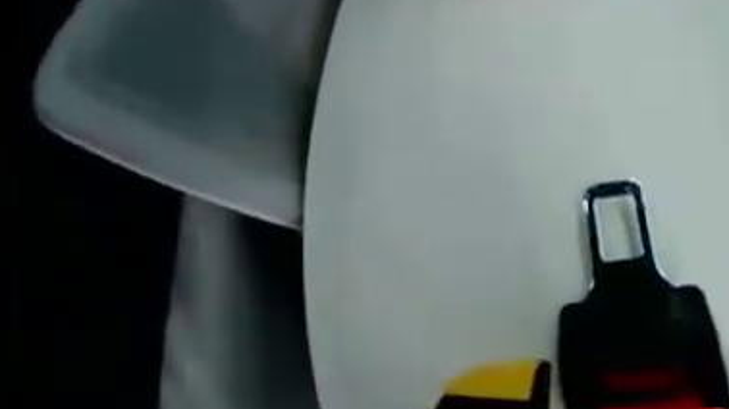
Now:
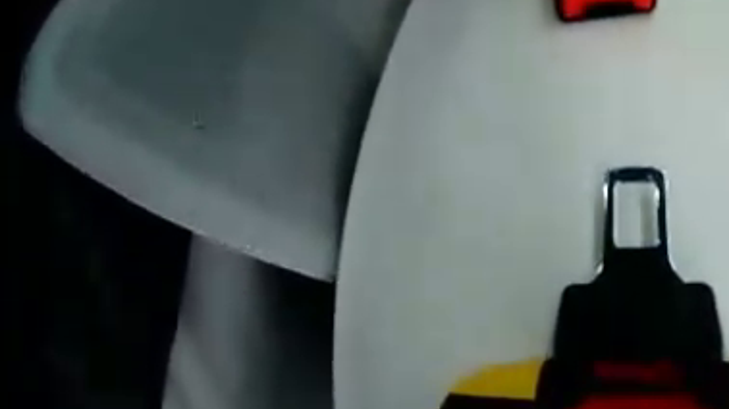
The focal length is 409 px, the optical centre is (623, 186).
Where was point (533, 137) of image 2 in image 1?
[451, 64]
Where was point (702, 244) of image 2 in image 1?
[587, 101]
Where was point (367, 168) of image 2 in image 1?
[328, 123]
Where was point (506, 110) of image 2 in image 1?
[429, 53]
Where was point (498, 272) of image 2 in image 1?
[436, 159]
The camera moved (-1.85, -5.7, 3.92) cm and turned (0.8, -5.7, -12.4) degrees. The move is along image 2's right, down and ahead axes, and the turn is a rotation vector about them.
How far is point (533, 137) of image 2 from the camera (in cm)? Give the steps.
Match in image 1: (451, 64)
Lens distortion: too large to triangulate
Depth ≈ 16.3 cm
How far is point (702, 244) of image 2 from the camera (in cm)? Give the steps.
Match in image 1: (587, 101)
Lens distortion: small
With the camera's turn undone = (587, 101) rotated by (-0.8, 5.7, 12.4) degrees = (646, 106)
Parallax in y = 106 - 244 = -138 px
Pixels from centre = 106 - 186 = -80 px
Depth = (focal length * move down - pixels from centre * move ahead) / parallax = (409 * (-5.7) - (-80) * 3.92) / (-138) = (-2331.3 - (-313.6)) / (-138) = -2017.7 / (-138) = 14.6 cm
